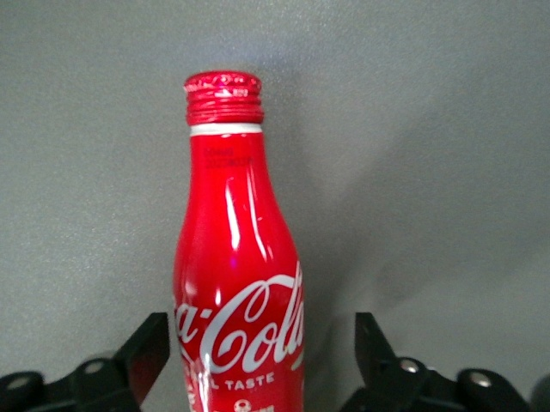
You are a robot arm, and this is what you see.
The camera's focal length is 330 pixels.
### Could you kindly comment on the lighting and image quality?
Dim, slightly grainy, with soft shadows

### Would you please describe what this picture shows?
A red Coca-Cola bottle with white lettering and a red cap is seen against a plain grey surface, with two black gripper fingers on either side near the bottom of the view.

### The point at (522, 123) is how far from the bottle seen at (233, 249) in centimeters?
14.6

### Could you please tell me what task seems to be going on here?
Probably picking up or placing a bottle

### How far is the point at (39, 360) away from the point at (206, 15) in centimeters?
18.2

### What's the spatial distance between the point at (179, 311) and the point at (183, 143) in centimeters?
7.3

